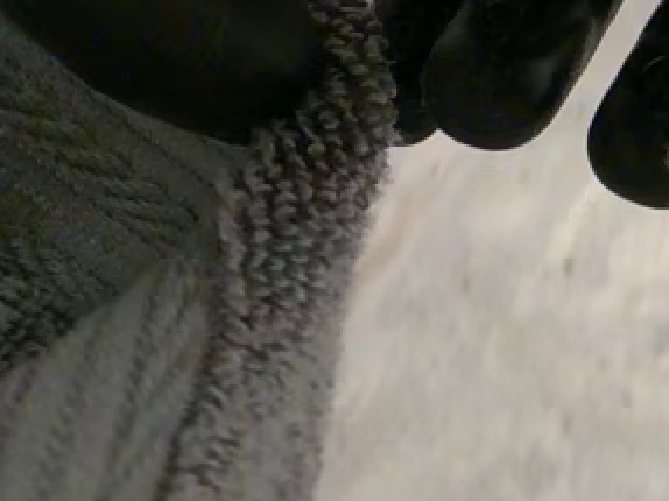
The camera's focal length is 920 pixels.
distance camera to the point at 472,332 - 0.631 metres
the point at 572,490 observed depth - 0.548 metres
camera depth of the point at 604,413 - 0.579 metres
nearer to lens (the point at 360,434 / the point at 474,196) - the point at 360,434
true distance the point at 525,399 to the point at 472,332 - 0.063 metres
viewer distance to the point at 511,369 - 0.608 metres
